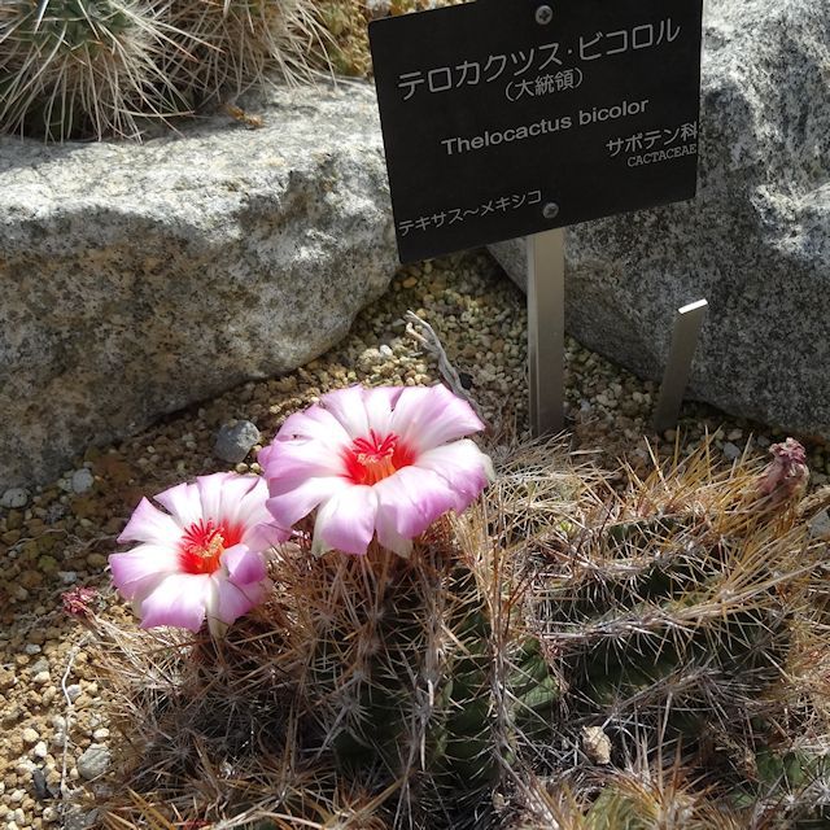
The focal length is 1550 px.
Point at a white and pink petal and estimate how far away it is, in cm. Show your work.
Location: (432, 418)
Edges: (392, 416), (480, 419)
Size in the image = sqrt((480 - 392)**2 + (419 - 416)**2) = 88 px
Actual size ~ 2.8 cm
Depth = focal length * actual size / size in the image = 1550 * 2.8 / 88 = 49.3 cm
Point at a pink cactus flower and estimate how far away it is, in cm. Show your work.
Location: (376, 464)
Edges: (270, 488), (475, 446)
Size in the image = sqrt((475 - 270)**2 + (488 - 446)**2) = 209 px
Actual size ~ 6.5 cm
Depth = focal length * actual size / size in the image = 1550 * 6.5 / 209 = 48.2 cm
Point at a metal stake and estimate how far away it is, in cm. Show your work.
Location: (547, 330)
Edges: (545, 231), (547, 433)
Size in the image = sqrt((547 - 545)**2 + (433 - 231)**2) = 202 px
Actual size ~ 9.1 cm
Depth = focal length * actual size / size in the image = 1550 * 9.1 / 202 = 69.8 cm
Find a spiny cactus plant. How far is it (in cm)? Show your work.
Location: (510, 668)
Edges: (126, 725), (821, 621)
Size in the image = sqrt((821 - 126)**2 + (725 - 621)**2) = 703 px
Actual size ~ 23.8 cm
Depth = focal length * actual size / size in the image = 1550 * 23.8 / 703 = 52.5 cm
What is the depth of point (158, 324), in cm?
70.7
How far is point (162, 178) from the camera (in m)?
0.70
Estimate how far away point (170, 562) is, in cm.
51.1
